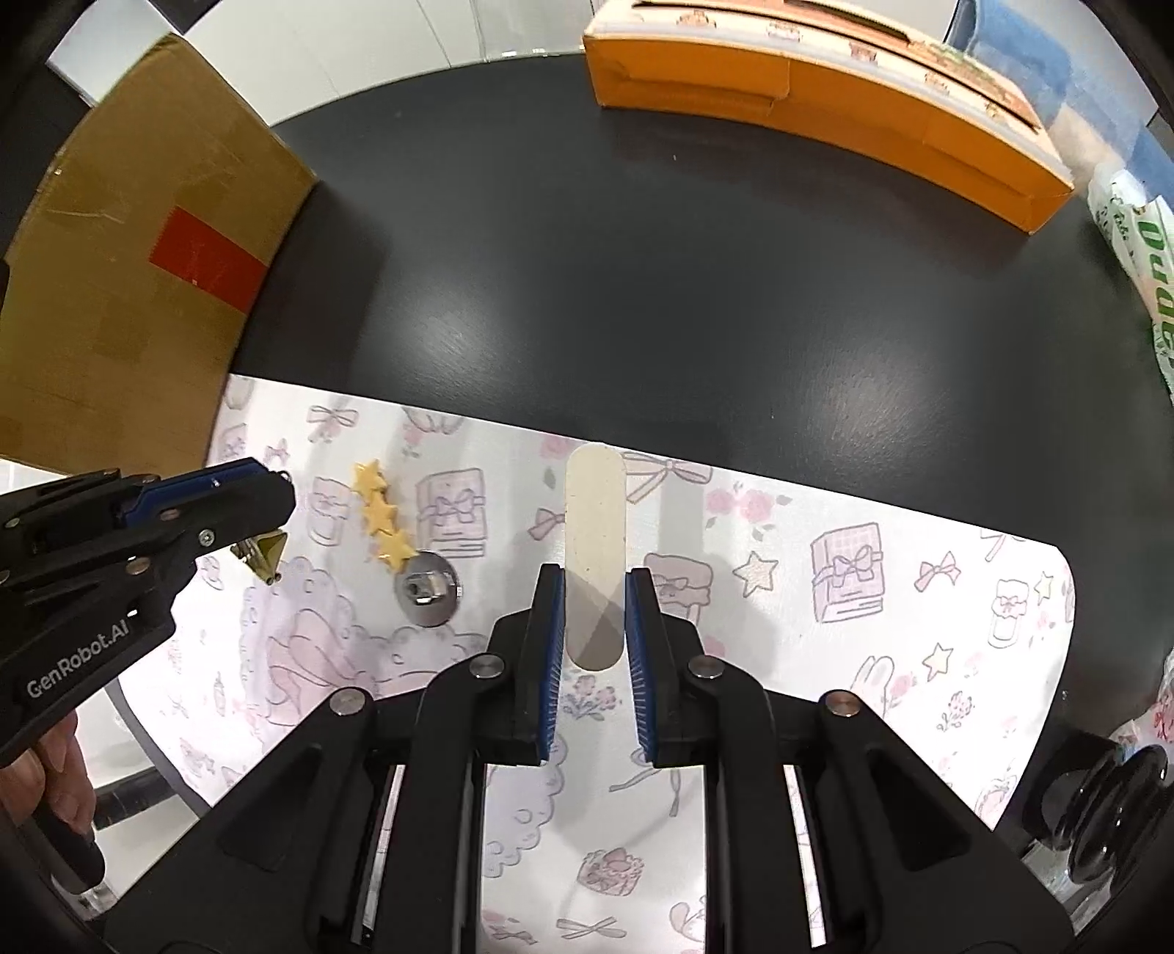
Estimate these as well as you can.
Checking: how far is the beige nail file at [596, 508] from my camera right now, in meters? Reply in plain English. Looking through the camera, the beige nail file at [596, 508] is about 0.123 meters away.
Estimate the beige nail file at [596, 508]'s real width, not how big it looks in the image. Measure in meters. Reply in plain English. For the beige nail file at [596, 508], the width is 0.016 meters.
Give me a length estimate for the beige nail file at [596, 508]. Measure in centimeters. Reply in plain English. The real-world length of the beige nail file at [596, 508] comes to approximately 6.4 centimeters.
